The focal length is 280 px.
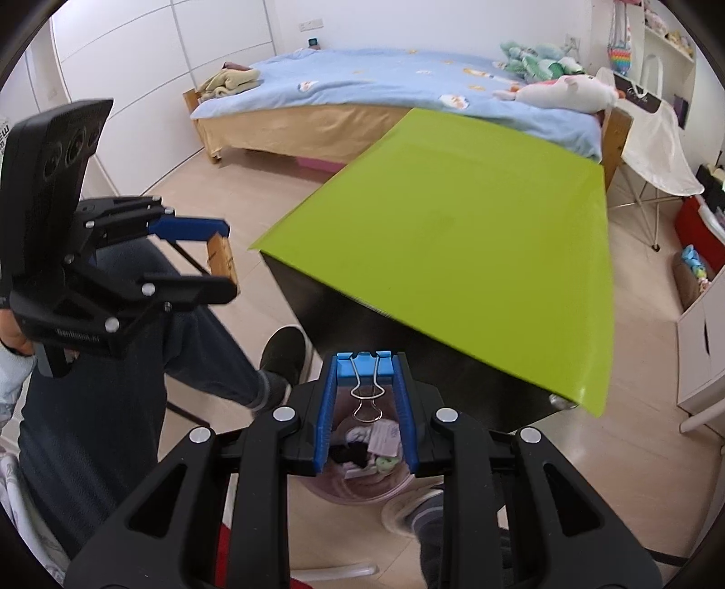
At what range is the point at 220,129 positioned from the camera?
1.14m

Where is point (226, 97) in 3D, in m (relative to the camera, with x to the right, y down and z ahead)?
(-0.675, -0.975, 1.009)

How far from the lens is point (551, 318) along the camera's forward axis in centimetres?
23.9

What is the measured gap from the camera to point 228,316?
77.5cm

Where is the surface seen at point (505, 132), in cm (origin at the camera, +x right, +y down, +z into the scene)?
(32.5, -36.7, 49.6)

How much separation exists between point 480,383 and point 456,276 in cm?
11.6

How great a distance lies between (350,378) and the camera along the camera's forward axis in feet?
0.39

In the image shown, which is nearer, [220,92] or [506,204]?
[506,204]

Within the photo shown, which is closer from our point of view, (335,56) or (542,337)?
(542,337)

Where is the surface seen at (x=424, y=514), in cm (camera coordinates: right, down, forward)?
(9.7, 34.5, 32.8)

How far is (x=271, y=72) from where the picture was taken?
1144 mm

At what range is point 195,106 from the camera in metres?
1.14

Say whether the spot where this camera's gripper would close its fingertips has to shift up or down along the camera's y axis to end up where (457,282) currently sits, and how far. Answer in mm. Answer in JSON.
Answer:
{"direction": "up", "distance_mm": 49}

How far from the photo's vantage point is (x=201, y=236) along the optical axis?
0.17 metres

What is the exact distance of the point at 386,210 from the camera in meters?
0.36

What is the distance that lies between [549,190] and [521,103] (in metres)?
0.38

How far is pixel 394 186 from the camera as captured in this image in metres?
0.39

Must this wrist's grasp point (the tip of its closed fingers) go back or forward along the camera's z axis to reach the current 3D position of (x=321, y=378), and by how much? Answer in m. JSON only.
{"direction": "back", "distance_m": 0.030}

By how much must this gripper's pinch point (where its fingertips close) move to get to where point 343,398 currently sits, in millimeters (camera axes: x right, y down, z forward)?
(-37, 157, 365)

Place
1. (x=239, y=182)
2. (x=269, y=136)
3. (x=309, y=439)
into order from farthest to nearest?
(x=239, y=182)
(x=269, y=136)
(x=309, y=439)

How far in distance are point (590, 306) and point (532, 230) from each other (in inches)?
5.02

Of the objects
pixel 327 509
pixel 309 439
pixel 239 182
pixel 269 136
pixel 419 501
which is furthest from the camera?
pixel 239 182

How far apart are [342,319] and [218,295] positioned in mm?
215

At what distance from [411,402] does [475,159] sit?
474mm

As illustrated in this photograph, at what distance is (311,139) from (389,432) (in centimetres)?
97.7

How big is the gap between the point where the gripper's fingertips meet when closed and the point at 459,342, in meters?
0.14

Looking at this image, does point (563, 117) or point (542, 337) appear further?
point (563, 117)
